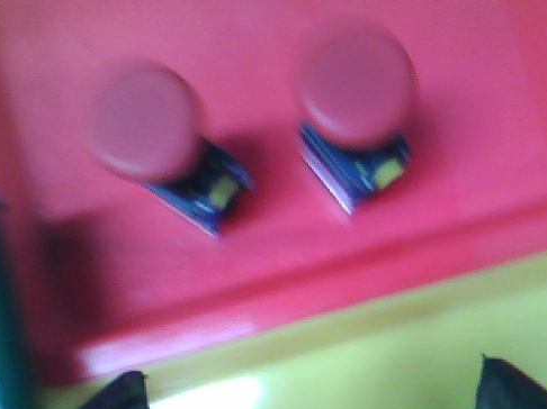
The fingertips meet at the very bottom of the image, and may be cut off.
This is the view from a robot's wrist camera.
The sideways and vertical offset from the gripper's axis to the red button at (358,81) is 1.3 cm right and 6.1 cm up.
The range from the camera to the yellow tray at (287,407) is 24.2 cm.
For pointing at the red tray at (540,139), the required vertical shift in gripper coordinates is up.
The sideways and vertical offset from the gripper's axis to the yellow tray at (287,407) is 1.3 cm left and 7.6 cm down.
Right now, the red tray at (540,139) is 19.6 cm from the gripper tips.
